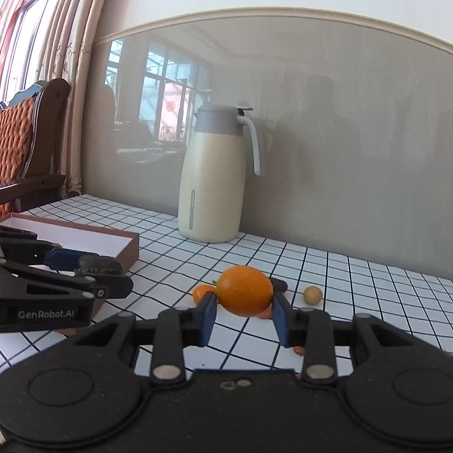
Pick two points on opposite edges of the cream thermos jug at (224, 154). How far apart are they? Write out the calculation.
Actual size ≈ 26.7 cm
Edges: (212, 242), (231, 106)
Apparent size = √((231 - 212)² + (242 - 106)²) = 137 px
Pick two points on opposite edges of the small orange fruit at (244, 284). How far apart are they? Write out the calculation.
Actual size ≈ 2.8 cm
Edges: (240, 315), (248, 266)
Apparent size = √((248 - 240)² + (315 - 266)²) = 50 px
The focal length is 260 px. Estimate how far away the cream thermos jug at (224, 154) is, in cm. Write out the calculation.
Distance from the camera = focal length × actual size / apparent size = 260 × 26.7 / 137 = 50.7 cm
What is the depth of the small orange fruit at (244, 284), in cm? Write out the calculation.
Distance from the camera = focal length × actual size / apparent size = 260 × 2.8 / 50 = 14.6 cm
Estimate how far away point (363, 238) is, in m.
0.55
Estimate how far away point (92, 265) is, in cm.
17.0
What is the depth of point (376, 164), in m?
0.49
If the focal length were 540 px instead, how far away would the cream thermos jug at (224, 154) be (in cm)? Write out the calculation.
Distance from the camera = focal length × actual size / apparent size = 540 × 26.7 / 137 = 105.2 cm
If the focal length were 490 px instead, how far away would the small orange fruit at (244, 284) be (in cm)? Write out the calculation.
Distance from the camera = focal length × actual size / apparent size = 490 × 2.8 / 50 = 27.4 cm
